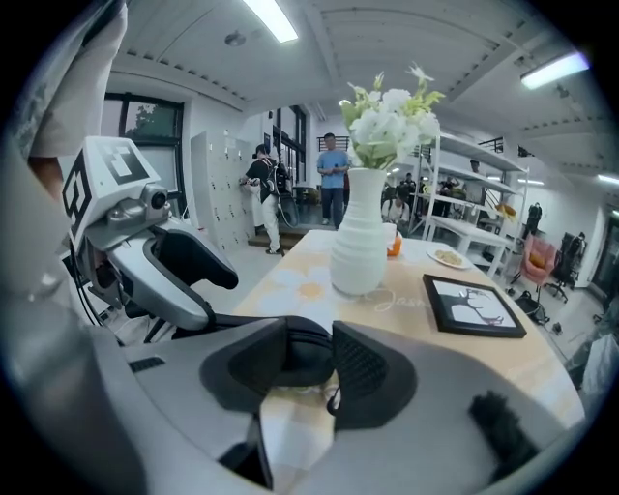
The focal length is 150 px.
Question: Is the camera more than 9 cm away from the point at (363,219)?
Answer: yes

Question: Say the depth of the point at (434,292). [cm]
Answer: The depth is 22.6 cm.

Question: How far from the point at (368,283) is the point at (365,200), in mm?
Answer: Around 129 mm.

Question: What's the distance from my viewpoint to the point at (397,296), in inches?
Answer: Close to 9.5 in.

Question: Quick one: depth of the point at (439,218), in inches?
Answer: Estimated at 59.1 in.

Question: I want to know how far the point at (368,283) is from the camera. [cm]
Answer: Depth: 22.1 cm.

